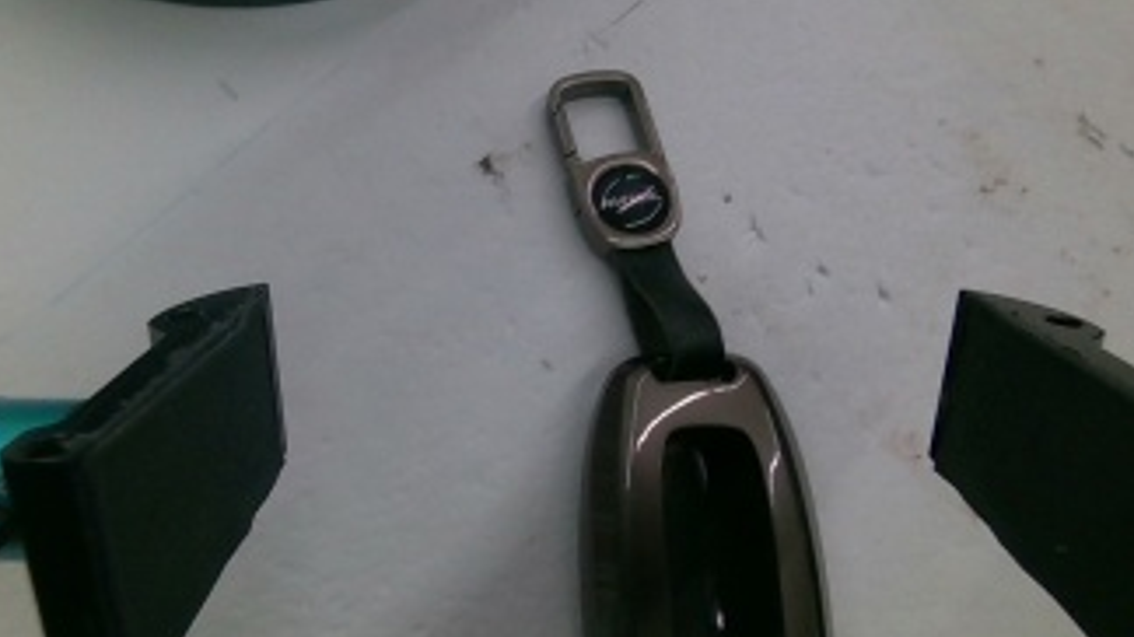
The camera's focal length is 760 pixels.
How about the metal clip @ (628,204), does it exceed 0.037 meters across?
[A] Yes
[B] No
[B]
At what distance from the camera does the metal clip @ (628,204) appear?
[A] 0.089 meters
[B] 0.152 meters
[B]
